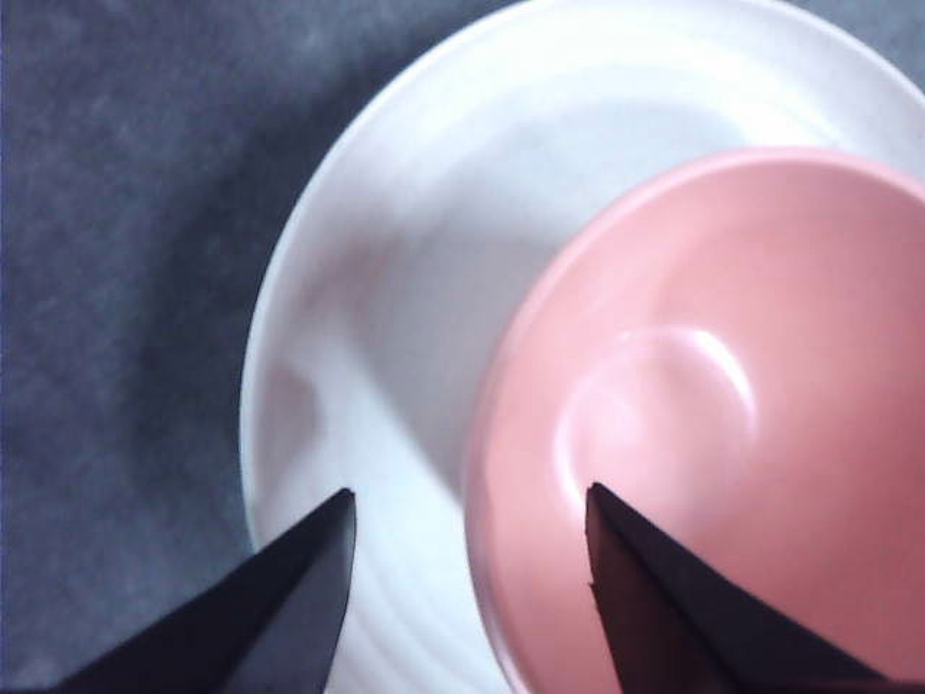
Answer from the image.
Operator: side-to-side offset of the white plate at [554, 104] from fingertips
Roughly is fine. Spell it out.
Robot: two centimetres to the right
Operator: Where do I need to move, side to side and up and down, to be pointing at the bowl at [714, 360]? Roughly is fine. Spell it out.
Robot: six centimetres to the right; one centimetre up
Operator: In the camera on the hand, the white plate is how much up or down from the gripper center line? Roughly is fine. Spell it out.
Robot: seven centimetres up
